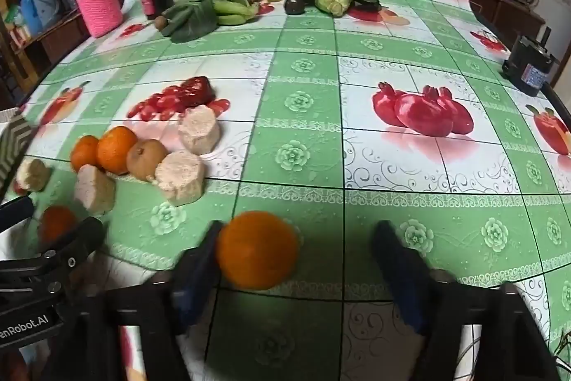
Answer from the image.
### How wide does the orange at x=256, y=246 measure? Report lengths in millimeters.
Approx. 33 millimeters.

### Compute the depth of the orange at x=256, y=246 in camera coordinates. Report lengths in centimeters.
Approx. 9.0 centimeters.

